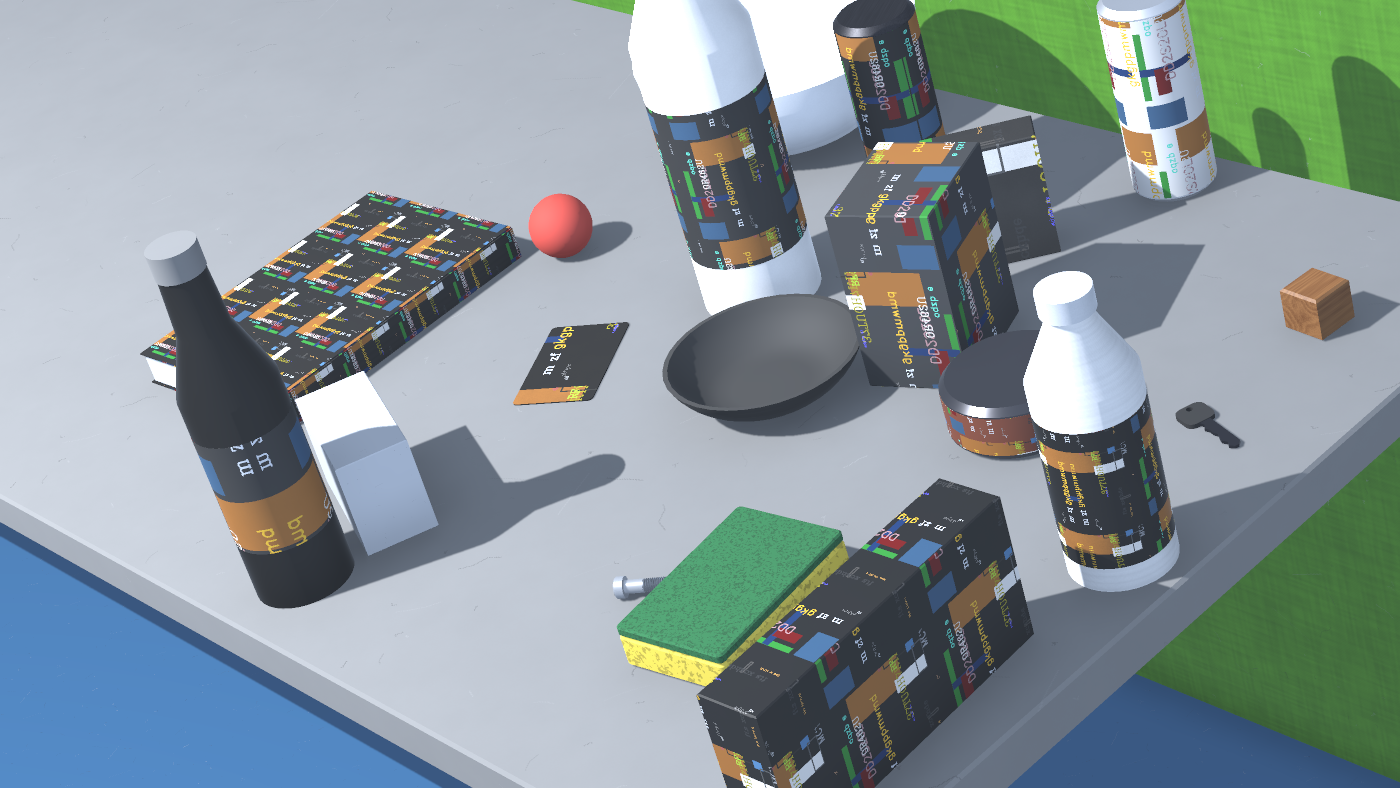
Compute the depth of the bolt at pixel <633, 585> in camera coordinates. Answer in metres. 1.63 meters
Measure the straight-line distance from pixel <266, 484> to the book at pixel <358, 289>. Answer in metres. 0.32 meters
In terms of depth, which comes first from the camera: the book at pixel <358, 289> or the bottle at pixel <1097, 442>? the bottle
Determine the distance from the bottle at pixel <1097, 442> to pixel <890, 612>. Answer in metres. 0.14 meters
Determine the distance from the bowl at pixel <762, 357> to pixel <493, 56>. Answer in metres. 0.57 meters
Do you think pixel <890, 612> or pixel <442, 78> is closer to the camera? pixel <890, 612>
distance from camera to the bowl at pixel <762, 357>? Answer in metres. 1.80 meters
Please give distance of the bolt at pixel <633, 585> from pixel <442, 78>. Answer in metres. 0.74 meters
